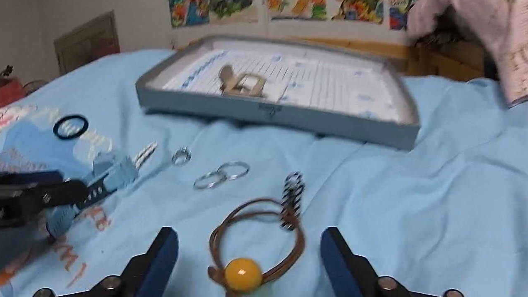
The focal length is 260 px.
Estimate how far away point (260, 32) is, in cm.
109.0
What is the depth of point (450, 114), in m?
0.24
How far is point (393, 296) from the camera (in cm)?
6.6
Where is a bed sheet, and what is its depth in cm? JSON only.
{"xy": [440, 227], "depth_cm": 12.4}
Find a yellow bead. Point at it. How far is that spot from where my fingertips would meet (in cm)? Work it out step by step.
Where the fingertips would meet: at (249, 236), depth ≈ 12.9 cm
Yellow bead: at (243, 274), depth ≈ 11.4 cm
Forward = object depth − fingertip depth = 11.4 − 12.9 = -1.5 cm
Right of the fingertips ≈ -0.3 cm
Down from the fingertips ≈ 1.5 cm
Distance = √(forward² + right² + down²) = √((-1.5)² + (-0.3)² + 1.5²) = 2.1 cm
